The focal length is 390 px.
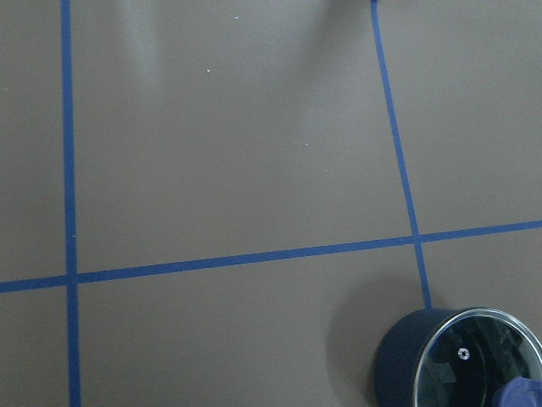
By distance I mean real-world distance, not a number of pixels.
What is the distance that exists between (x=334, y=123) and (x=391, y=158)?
0.090 metres

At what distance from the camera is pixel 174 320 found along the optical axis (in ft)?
1.347

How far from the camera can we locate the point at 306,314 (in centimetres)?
45.1

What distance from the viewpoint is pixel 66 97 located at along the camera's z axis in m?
0.422

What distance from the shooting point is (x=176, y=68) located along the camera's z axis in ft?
1.513

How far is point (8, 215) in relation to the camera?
15.23 inches

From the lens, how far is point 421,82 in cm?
55.5

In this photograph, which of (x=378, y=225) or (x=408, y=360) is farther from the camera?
(x=378, y=225)

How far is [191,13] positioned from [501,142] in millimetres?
468

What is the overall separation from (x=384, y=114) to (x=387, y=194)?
110 millimetres

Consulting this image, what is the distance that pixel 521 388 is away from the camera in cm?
40.6

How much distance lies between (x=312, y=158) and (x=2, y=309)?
36.3 cm

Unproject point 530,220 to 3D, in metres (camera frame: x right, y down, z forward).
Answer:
(0.374, 0.021, 0.564)

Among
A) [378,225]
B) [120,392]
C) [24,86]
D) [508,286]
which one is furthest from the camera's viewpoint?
[508,286]

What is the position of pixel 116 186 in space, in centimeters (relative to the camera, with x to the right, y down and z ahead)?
(-16.5, -1.9, 41.9)

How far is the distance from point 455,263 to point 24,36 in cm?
57.9

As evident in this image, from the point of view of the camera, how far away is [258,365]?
0.426 metres

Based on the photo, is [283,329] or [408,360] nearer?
[408,360]

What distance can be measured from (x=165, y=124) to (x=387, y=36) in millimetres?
337

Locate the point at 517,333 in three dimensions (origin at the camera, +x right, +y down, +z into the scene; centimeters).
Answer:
(26.7, 14.0, 42.5)

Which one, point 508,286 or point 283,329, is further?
point 508,286

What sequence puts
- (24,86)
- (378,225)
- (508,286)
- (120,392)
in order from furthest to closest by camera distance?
(508,286), (378,225), (24,86), (120,392)

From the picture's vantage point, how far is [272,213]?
461 mm
